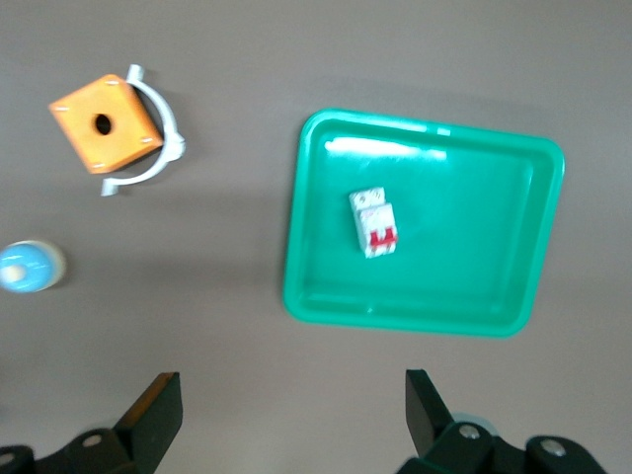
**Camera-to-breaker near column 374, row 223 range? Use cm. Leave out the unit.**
42.9

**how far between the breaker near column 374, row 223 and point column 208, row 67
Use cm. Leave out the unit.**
26.3

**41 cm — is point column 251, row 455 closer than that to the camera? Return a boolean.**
false

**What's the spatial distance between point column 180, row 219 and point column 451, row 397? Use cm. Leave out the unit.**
45.3

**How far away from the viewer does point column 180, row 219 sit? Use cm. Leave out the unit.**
47.2

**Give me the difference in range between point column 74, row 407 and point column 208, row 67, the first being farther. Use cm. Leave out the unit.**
7.0

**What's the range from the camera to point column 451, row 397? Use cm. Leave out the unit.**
55.3

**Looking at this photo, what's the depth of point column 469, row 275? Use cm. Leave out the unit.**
51.7

